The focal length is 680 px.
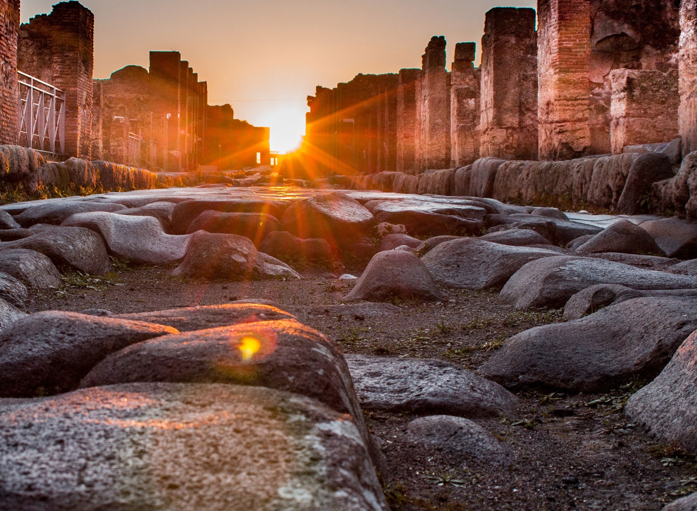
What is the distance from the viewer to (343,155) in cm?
3313

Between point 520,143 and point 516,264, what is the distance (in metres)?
8.72

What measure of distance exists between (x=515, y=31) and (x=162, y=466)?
12.4 metres

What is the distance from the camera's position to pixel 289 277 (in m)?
4.56

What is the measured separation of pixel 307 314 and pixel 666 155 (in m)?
4.33

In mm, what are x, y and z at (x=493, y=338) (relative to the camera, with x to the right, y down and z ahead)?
(600, 344, 2996)

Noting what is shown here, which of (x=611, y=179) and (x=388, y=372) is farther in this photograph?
(x=611, y=179)

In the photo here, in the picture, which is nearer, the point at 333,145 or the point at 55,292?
the point at 55,292

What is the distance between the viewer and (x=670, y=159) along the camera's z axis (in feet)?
20.8

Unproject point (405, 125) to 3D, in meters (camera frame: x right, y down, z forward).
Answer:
(1.88, -4.42, 23.07)

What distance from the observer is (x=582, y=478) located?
175 cm

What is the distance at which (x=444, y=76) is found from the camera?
17.7 metres

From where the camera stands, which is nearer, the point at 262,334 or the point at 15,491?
the point at 15,491

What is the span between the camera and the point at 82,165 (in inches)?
370

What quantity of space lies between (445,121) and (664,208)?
12.4 m

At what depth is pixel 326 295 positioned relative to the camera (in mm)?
3992

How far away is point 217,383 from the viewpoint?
136 cm

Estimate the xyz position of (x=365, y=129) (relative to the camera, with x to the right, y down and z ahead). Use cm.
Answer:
(72, -579, 3106)

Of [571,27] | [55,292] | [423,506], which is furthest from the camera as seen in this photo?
[571,27]

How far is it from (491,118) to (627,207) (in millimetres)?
6349

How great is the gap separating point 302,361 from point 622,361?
131 centimetres

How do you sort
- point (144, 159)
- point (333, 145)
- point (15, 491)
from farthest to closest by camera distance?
point (333, 145) → point (144, 159) → point (15, 491)

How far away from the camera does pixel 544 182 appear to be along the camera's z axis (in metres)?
8.41
